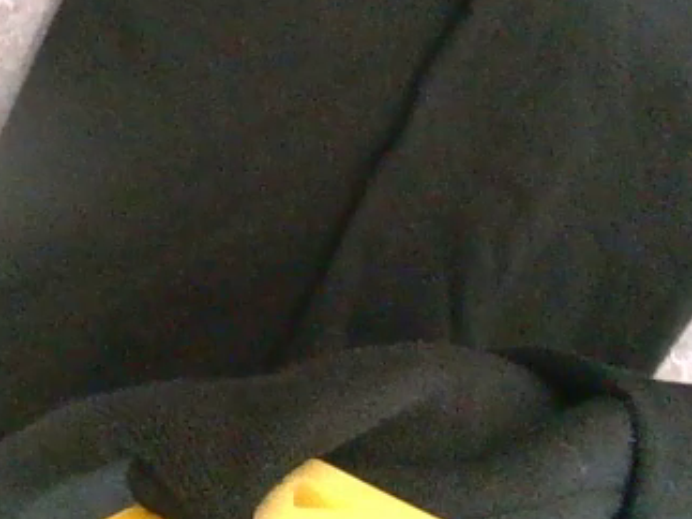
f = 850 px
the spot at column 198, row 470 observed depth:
3.3 inches.
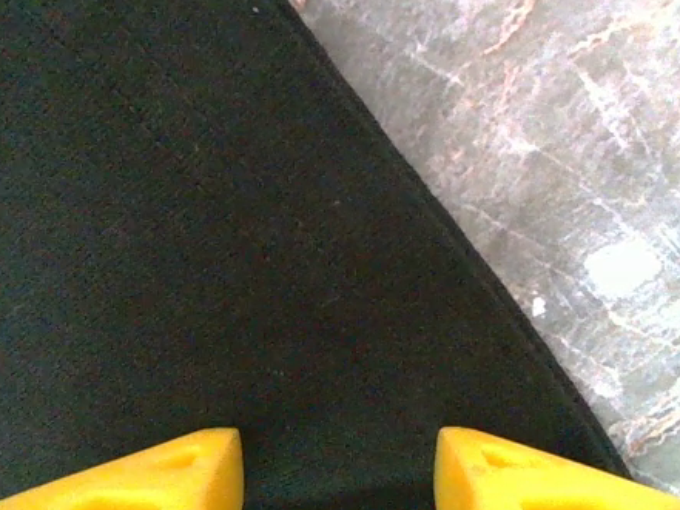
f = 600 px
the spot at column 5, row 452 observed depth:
4.0 inches.
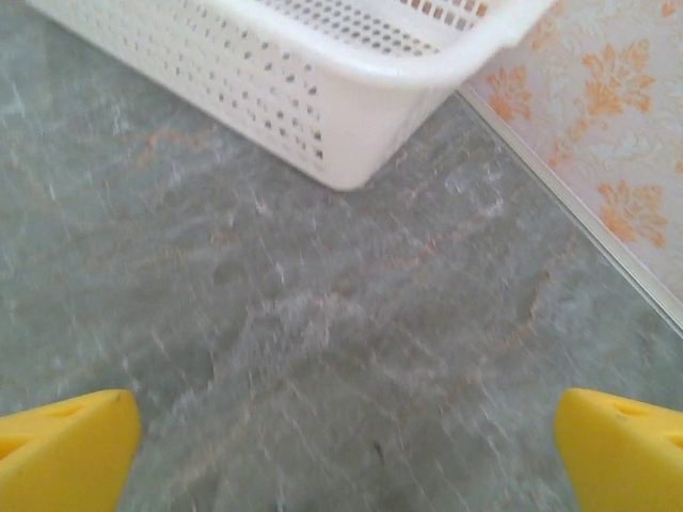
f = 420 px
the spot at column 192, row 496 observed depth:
5.9 inches.
